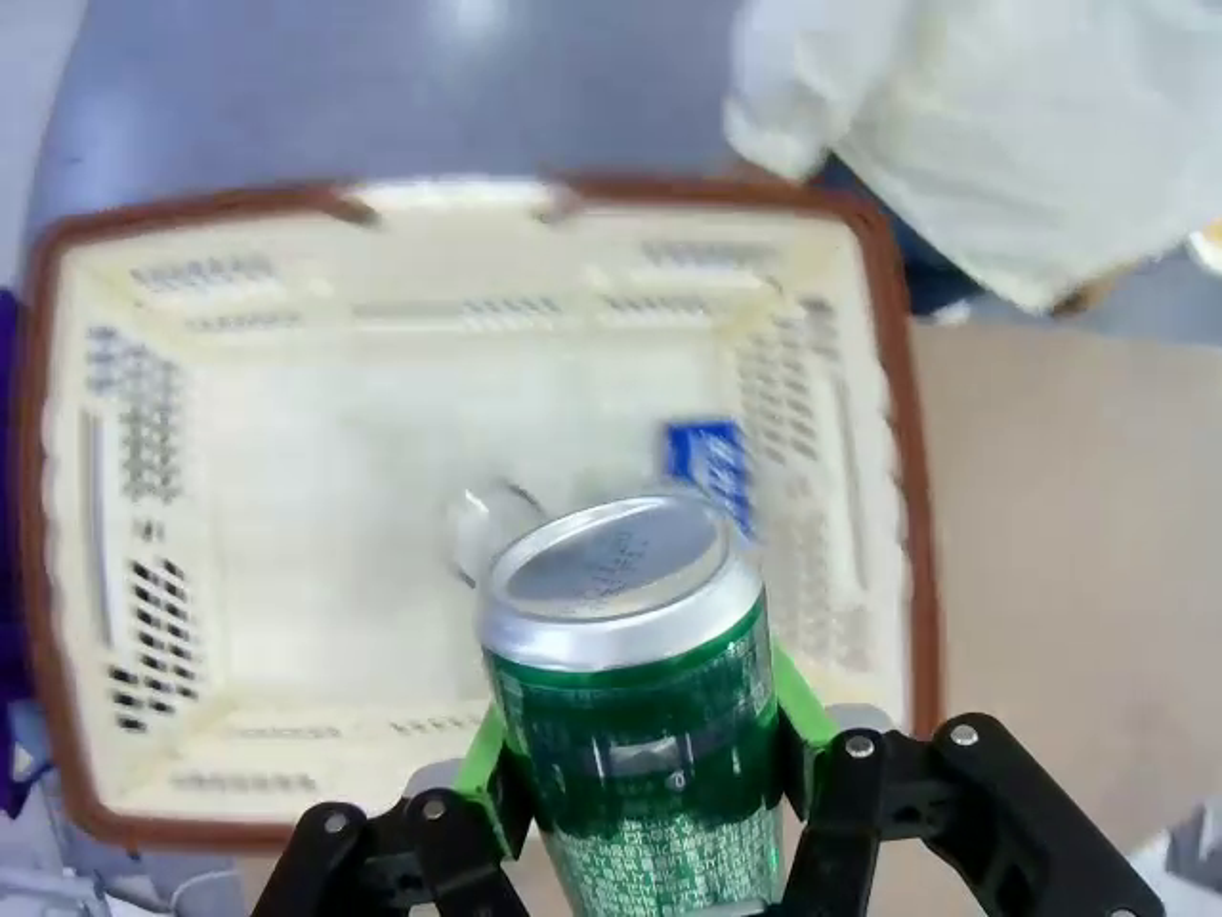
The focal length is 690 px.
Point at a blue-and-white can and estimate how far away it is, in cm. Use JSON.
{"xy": [705, 469], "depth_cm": 42.8}
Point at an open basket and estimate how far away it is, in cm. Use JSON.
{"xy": [115, 480], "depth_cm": 26.8}
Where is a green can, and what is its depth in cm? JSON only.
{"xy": [631, 717], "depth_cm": 10.2}
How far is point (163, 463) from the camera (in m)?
0.326
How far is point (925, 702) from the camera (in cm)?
29.2
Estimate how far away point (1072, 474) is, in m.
0.572
